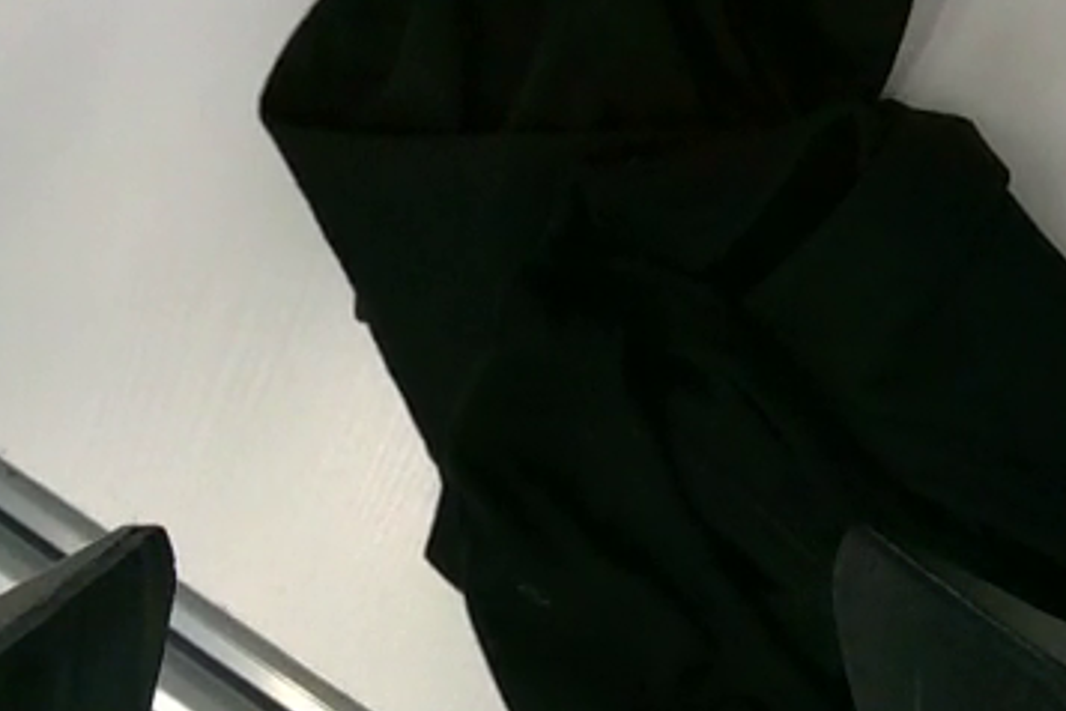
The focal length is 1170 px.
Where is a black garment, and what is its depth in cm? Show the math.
Pixel: (742, 273)
Edges: (384, 355), (1027, 219)
Size in pixels = sqrt((1027 - 384)^2 + (355 - 219)^2) = 657 px
Actual size: about 15.9 cm
Depth = focal length * actual size / size in pixels = 1170 * 15.9 / 657 = 28.3 cm
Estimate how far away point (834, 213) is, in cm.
24.9
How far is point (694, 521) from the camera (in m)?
0.27
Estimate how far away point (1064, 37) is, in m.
0.27
